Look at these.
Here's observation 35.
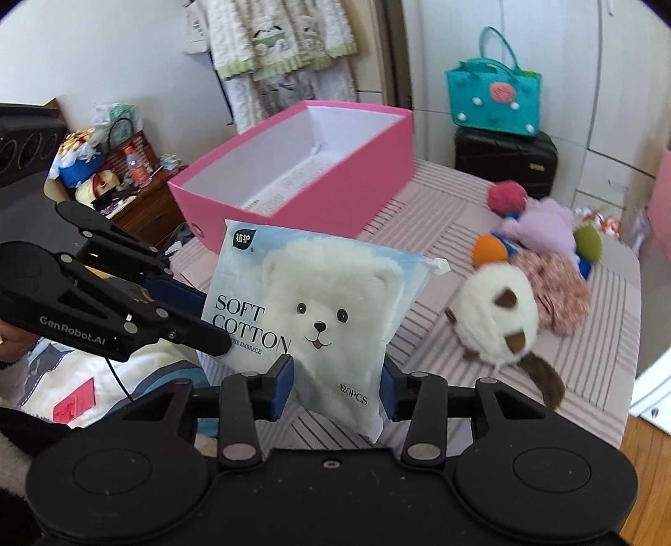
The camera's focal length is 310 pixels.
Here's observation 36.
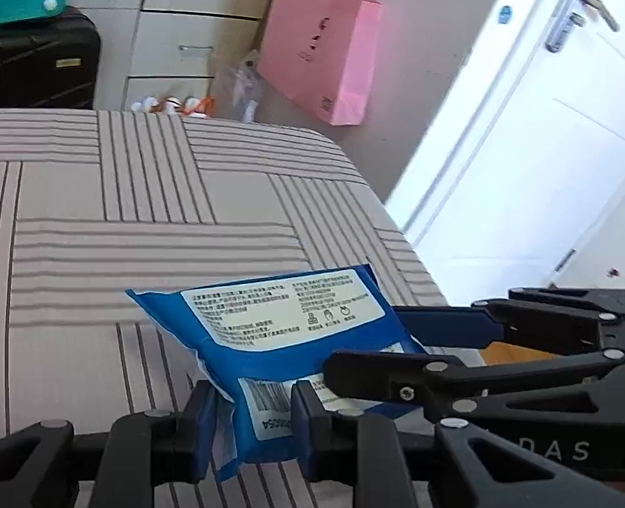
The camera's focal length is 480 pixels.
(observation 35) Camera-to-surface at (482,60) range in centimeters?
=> Its depth is about 56.1 cm.
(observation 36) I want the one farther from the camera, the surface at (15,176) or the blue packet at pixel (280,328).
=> The surface at (15,176) is further away.
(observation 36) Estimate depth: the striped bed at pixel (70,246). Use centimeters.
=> It's 24.0 cm away.
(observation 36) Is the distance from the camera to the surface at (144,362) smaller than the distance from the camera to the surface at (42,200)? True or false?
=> True.
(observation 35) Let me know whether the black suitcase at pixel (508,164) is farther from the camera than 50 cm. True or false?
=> True.
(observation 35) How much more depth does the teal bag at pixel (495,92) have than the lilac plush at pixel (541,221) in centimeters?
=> Close to 39.5 cm.
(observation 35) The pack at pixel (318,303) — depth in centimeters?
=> Approximately 15.1 cm.
